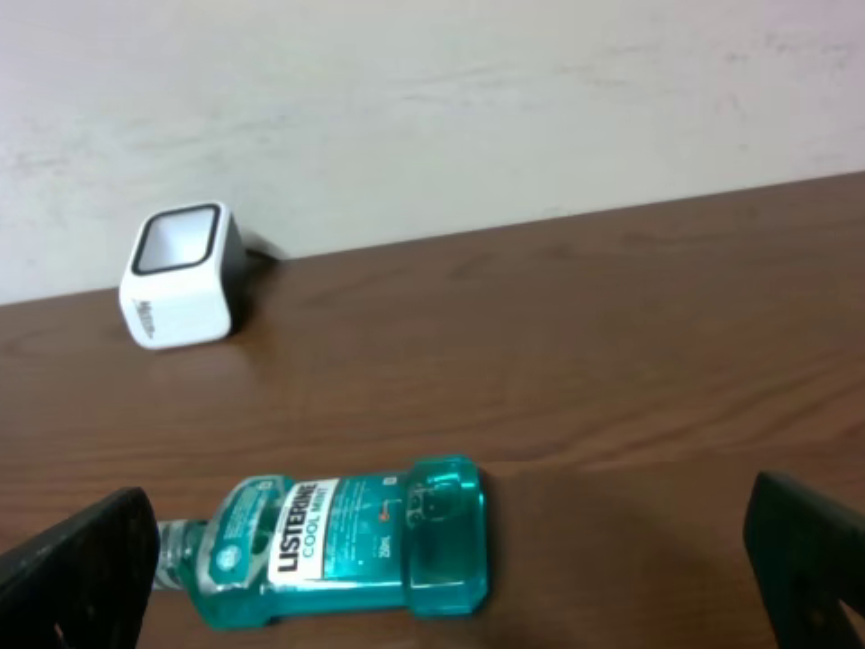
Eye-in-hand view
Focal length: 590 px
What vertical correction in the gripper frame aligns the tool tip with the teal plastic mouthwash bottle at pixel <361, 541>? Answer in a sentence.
Move the gripper 119 mm down.
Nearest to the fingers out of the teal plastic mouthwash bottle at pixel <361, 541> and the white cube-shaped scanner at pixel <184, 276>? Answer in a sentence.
Closer one's the teal plastic mouthwash bottle.
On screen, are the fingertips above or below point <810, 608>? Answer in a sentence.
The fingertips appear above point <810, 608> in the photo.
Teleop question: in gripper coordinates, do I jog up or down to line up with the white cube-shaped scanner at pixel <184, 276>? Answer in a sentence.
The gripper should go down.
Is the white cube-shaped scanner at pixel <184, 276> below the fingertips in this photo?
No.
